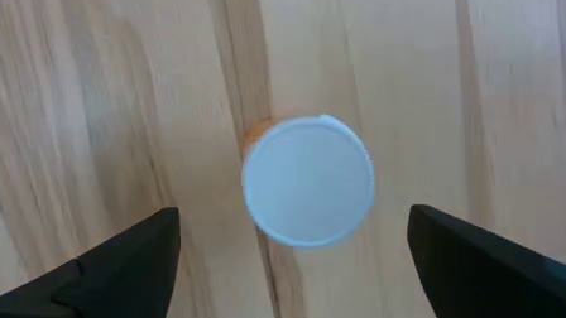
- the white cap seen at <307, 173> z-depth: 3.0 inches
